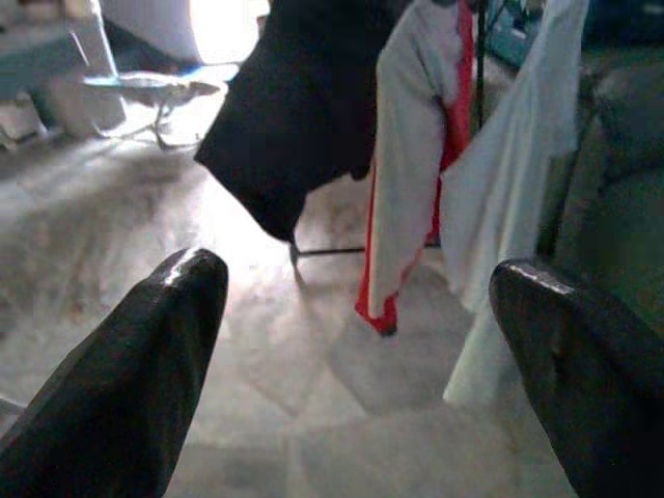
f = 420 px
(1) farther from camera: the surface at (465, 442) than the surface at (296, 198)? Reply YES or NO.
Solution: YES.
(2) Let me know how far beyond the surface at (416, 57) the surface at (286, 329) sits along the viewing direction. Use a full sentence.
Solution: The depth of the surface at (286, 329) exceeds that of the surface at (416, 57) by 52.0 centimetres.
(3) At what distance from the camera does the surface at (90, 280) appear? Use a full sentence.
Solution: In camera coordinates, the surface at (90, 280) has a depth of 119.4 centimetres.
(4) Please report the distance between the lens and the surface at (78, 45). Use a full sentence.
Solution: The surface at (78, 45) lies at roughly 54.9 centimetres from the camera.
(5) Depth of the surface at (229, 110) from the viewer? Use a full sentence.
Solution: The surface at (229, 110) is at a depth of 50.6 centimetres.
